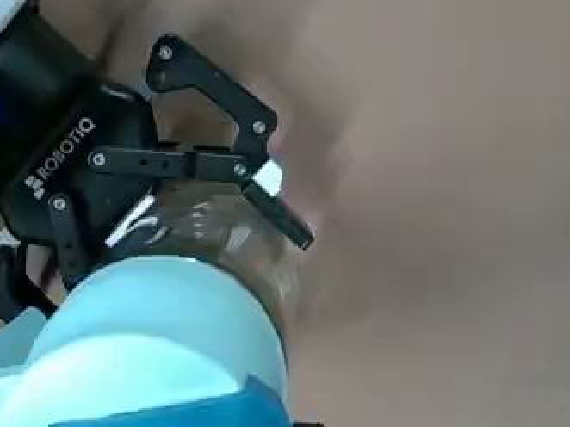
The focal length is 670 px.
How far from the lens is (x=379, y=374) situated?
33.6 cm

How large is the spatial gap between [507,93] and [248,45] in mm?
119

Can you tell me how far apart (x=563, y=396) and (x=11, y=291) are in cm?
26.1

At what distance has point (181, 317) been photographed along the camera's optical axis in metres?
0.140

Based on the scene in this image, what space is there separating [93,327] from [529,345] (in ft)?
0.834

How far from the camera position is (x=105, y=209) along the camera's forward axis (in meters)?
0.271

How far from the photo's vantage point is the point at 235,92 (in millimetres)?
263

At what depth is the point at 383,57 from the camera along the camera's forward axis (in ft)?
1.040

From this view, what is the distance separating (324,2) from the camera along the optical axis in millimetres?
314

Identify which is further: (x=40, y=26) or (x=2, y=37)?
(x=40, y=26)

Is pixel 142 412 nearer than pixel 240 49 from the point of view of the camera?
Yes

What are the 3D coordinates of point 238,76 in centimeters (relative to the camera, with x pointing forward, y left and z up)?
(31.8, 2.3, 6.5)

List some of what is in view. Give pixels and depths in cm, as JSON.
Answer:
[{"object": "light-blue lid", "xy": [143, 371], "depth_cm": 13.1}]

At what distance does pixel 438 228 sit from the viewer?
1.072 feet

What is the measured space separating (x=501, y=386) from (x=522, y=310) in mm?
38

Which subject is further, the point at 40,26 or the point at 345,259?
the point at 345,259

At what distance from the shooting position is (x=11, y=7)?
0.181 meters

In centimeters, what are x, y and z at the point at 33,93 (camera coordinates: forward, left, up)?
(24.4, 9.6, 4.6)
